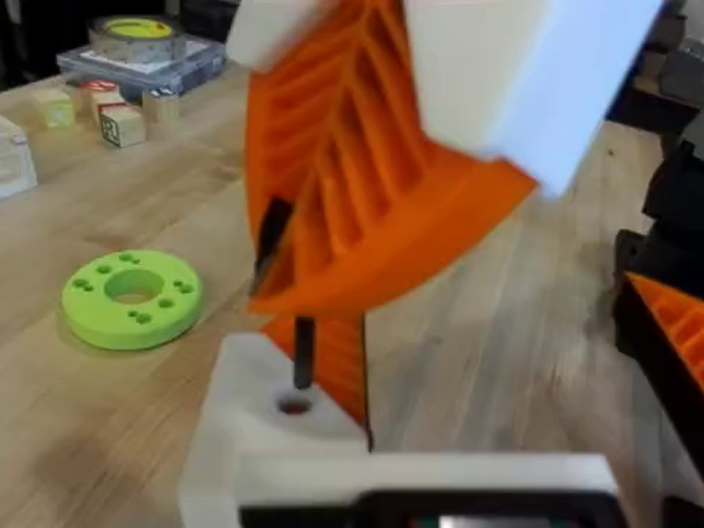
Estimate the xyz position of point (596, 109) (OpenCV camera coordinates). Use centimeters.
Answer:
(4.6, -2.9, 9.9)

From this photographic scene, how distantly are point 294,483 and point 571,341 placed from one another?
1.269 feet

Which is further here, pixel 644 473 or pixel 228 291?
pixel 228 291

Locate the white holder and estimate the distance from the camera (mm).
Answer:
(285,442), 98 mm

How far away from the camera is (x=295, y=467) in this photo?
8.6 cm

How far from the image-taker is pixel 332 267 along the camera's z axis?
11.6 cm

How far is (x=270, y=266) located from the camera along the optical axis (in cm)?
13.0

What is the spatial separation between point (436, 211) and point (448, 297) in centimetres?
35.1

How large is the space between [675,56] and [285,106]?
1.83m

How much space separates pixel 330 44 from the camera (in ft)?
0.43

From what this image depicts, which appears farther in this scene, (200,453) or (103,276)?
(103,276)

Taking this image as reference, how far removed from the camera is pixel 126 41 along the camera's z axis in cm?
64.5

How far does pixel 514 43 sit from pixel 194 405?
29.4cm

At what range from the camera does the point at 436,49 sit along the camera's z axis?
3.75 inches

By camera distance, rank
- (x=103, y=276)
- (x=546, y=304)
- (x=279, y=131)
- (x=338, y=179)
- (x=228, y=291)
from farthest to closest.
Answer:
(x=546, y=304) > (x=228, y=291) > (x=103, y=276) > (x=279, y=131) > (x=338, y=179)

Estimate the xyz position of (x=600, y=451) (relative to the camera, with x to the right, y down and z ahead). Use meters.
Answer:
(0.161, 0.121, 0.341)

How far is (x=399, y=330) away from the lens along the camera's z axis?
40.3 centimetres

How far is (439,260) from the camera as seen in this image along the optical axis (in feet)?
0.37
